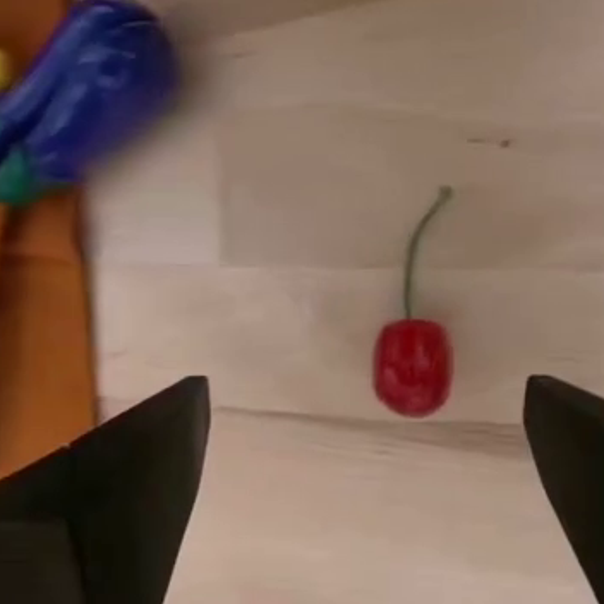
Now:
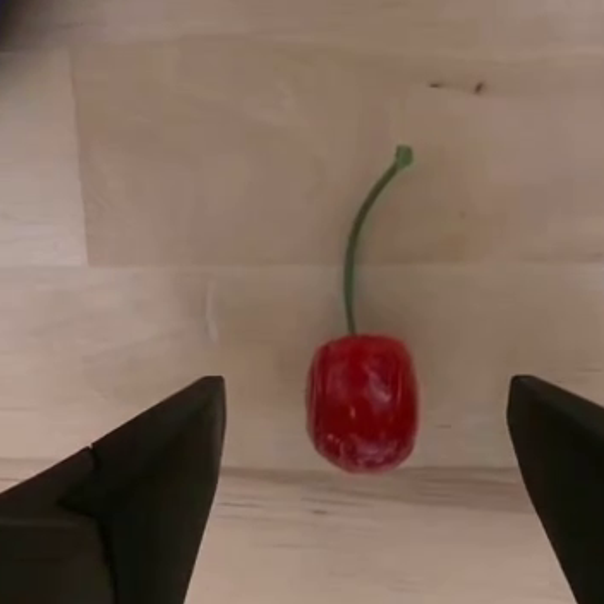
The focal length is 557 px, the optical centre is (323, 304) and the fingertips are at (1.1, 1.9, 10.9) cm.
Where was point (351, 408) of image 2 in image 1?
[402, 372]
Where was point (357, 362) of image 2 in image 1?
[409, 339]
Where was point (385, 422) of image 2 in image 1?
[426, 383]
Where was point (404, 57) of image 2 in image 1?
[455, 121]
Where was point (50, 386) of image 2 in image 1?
[191, 348]
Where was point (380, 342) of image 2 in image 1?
[426, 324]
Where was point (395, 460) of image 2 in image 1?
[433, 411]
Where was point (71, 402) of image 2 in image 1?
[204, 359]
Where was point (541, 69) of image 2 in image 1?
[559, 131]
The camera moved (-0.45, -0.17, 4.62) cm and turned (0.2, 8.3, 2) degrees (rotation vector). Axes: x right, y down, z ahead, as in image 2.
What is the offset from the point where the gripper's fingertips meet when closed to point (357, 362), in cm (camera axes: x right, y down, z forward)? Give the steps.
Match in image 1: (409, 339)
Lens distortion: small
Corrected for the turn = (409, 339) rotated by (-0.2, -8.3, -2) degrees = (329, 339)
Disparity in x = 329 - 357 = -28 px
Pixels from centre = 329 - 323 = 6 px
Depth = (focal length · move right - pixels from centre · move ahead) / disparity = (557 · (-0.45) - 6 · 4.62) / (-28) = (-250.65 - 27.72) / (-28) = -278.37 / (-28) = 9.9 cm
Right of the camera = (x - centre x) · depth / focal length = (357 - 323) · 9.9 / 557 = 0.6 cm
Down from the camera = (y - centre y) · depth / focal length = (362 - 304) · 9.9 / 557 = 1.0 cm
From the fingertips = (right, down, depth) - fingertips = (0.6, 1.0, 9.9) - (1.1, 1.9, 10.9) = (-0.5, -0.9, -1.0) cm
Between the fingers? maybe
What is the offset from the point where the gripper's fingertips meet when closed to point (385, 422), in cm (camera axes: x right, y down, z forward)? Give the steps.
Match in image 1: (426, 383)
Lens distortion: small
Corrected for the turn = (426, 383) rotated by (-0.2, -8.3, -2) degrees = (347, 381)
Disparity in y = 381 - 422 = -41 px
Pixels from centre = 381 - 304 = 77 px
Depth = (focal length · move down - pixels from centre · move ahead) / disparity = (557 · (-0.17) - 77 · 4.62) / (-41) = (-94.69 - 355.74) / (-41) = -450.43 / (-41) = 11.0 cm
Right of the camera = (x - centre x) · depth / focal length = (385 - 323) · 11.0 / 557 = 1.2 cm
Down from the camera = (y - centre y) · depth / focal length = (422 - 304) · 11.0 / 557 = 2.3 cm
From the fingertips = (right, down, depth) - fingertips = (1.2, 2.3, 11.0) - (1.1, 1.9, 10.9) = (0.1, 0.4, 0.1) cm
Between the fingers? yes
